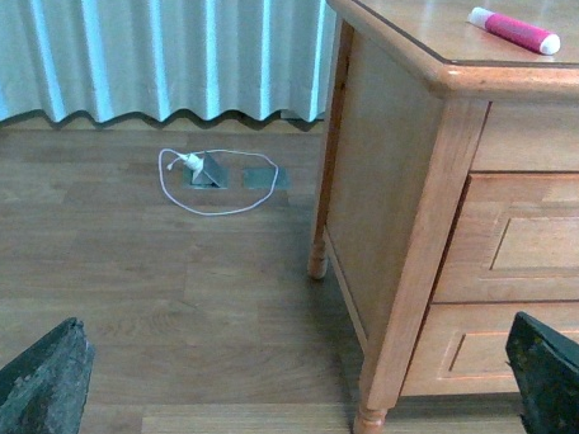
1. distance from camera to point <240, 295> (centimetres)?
The camera is 92.1 centimeters from point <240, 295>.
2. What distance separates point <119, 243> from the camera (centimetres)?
Looks like 102.1 centimeters.
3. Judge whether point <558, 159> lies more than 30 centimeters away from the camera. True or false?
true
